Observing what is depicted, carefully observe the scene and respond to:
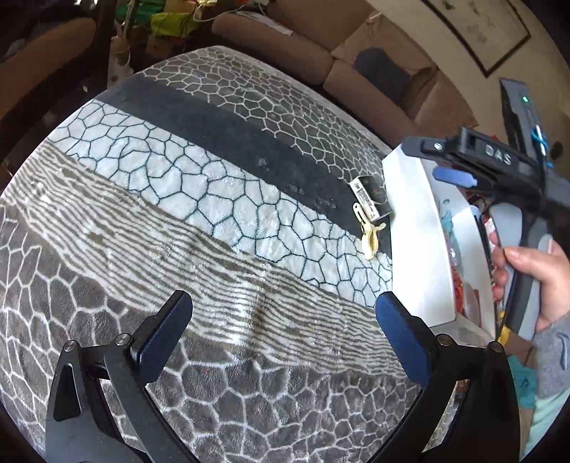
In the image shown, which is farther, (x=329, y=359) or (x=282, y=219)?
(x=282, y=219)

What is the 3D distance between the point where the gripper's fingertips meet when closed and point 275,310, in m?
0.075

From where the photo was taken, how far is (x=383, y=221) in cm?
35.2

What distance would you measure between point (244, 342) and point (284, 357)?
4.1 centimetres

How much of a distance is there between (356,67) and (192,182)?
1280 millimetres

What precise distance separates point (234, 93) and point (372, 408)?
0.501 metres

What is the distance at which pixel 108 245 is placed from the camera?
0.140 metres

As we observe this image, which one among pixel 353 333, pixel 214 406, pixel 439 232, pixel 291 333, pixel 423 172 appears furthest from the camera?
pixel 423 172

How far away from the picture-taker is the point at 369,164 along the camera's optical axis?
43.0cm

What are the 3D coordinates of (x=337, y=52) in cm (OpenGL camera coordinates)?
(32.8, 108.2, -98.7)

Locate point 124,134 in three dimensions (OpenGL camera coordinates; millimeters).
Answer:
(-181, 109, -184)

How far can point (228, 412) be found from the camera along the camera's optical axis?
0.128m

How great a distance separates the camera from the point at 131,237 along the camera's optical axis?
154mm

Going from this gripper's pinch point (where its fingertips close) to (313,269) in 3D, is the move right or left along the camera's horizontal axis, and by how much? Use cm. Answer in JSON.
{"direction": "right", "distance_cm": 3.3}

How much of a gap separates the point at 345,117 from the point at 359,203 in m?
0.286

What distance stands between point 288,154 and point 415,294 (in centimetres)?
26.4

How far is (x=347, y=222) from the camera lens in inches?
11.80

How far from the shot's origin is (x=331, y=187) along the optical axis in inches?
12.48

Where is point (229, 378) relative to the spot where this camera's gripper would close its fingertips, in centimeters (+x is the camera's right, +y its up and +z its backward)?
(-4.3, -8.5, -1.4)

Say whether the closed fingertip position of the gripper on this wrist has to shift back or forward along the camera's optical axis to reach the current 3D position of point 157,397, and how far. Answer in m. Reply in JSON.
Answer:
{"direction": "back", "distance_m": 0.022}

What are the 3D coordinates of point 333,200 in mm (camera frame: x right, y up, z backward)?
(71, 41, -304)

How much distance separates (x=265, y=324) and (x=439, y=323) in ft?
0.646

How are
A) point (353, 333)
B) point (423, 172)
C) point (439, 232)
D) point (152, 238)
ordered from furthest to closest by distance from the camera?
point (423, 172) > point (439, 232) > point (353, 333) > point (152, 238)

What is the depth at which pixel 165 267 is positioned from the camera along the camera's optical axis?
0.160 metres

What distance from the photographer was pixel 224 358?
5.91 inches

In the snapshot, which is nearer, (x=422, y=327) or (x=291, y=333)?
(x=422, y=327)
